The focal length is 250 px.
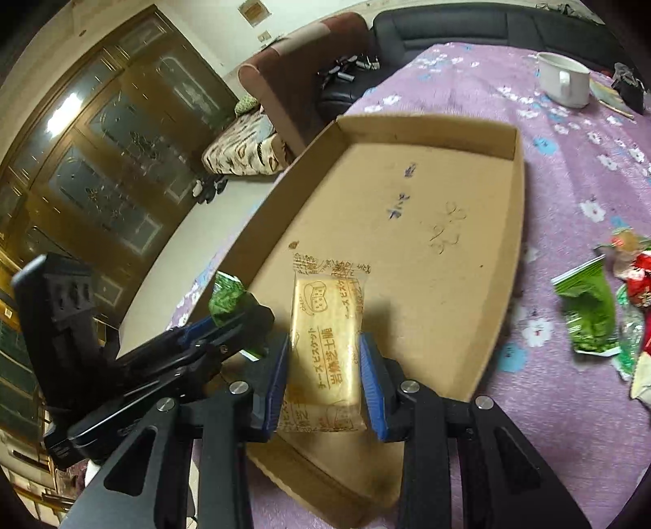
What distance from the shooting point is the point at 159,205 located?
7.782ft

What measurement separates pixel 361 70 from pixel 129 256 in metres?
2.89

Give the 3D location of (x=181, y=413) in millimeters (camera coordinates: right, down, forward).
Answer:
(-47, 46, 63)

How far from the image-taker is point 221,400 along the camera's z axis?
0.07 m

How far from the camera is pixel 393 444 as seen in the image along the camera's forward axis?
0.12 metres

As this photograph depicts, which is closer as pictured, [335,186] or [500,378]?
[500,378]

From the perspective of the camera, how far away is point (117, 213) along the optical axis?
2.00 m

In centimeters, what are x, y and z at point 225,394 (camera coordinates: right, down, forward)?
(-3.3, 4.0, 7.2)

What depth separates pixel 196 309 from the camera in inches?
8.04

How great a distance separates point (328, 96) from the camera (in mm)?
1050

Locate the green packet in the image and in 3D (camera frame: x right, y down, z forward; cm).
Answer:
[226,296], at (-5.9, 1.4, 14.2)

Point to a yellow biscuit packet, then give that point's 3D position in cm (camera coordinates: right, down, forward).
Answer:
(327, 346), at (0.2, 3.4, 11.4)

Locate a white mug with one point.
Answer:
(563, 79)

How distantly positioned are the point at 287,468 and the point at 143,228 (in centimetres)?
307.6

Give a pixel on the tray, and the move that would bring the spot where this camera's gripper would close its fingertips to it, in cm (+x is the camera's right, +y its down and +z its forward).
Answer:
(407, 228), offset (6.2, -7.2, 5.4)

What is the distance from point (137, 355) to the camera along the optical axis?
0.438 ft

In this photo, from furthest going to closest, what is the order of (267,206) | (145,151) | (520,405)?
1. (145,151)
2. (267,206)
3. (520,405)

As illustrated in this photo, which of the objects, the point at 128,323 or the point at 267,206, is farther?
the point at 128,323

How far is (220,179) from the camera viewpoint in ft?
8.19

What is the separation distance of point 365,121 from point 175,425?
0.976ft

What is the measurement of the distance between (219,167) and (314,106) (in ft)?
4.59
